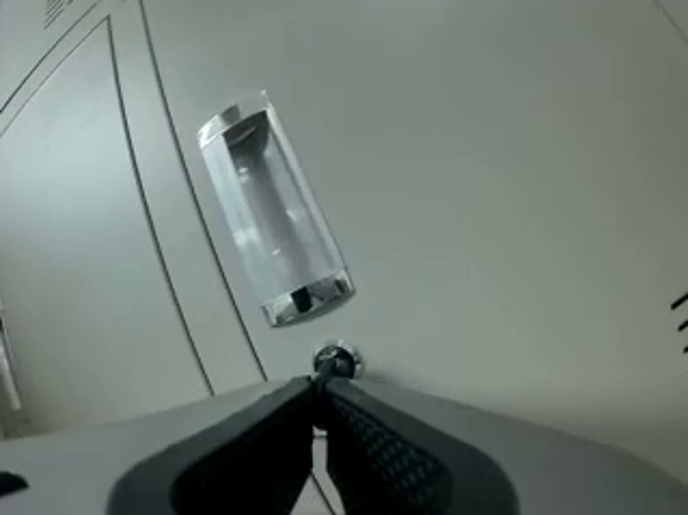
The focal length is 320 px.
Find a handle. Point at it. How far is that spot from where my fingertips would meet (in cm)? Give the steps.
Where the fingertips would meet: at (301, 380), depth: about 10.7 cm
Handle: at (279, 231), depth: about 14.9 cm
Ahead = object depth - fingertip depth = 14.9 - 10.7 = 4.2 cm
Right of the fingertips: about -1.2 cm
Down from the fingertips: about -5.1 cm
Total distance = sqrt(ahead^2 + right^2 + down^2) = sqrt(4.2^2 + (-1.2)^2 + (-5.1)^2) = 6.7 cm
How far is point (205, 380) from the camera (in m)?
0.154
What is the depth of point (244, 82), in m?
0.160
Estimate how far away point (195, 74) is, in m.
0.170
